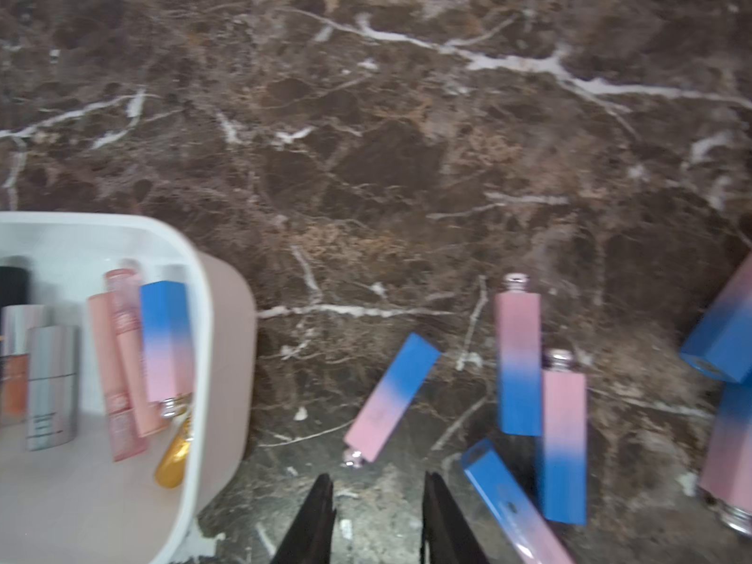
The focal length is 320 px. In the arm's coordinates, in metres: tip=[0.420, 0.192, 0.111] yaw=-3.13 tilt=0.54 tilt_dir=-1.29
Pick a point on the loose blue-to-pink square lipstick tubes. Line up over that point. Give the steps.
Loose blue-to-pink square lipstick tubes: at (392, 396)
Going straight down, the gripper lands at: (401, 390)
Error right in the image ≈ -0.004 m
Error up in the image ≈ -0.004 m
Image right, in the arm's axes = (cos(yaw), sin(yaw)) = (cos(-3.13), sin(-3.13)) = (-1.000, -0.012)
Image up, in the arm's axes = (-sin(yaw), cos(yaw)) = (0.012, -1.000)
Move = error right · image right + error up · image up = -0.004 · (-1.000, -0.012) + (-0.004) · (0.012, -1.000) = (0.004, 0.004) m
New position = tip + move = (0.420, 0.192) + (0.004, 0.004) = (0.424, 0.196) m
Length of the move = √(0.004² + 0.004²) = 0.006 m
Lined up already (within 0.02 m)? 0.006 < 0.02, so yes
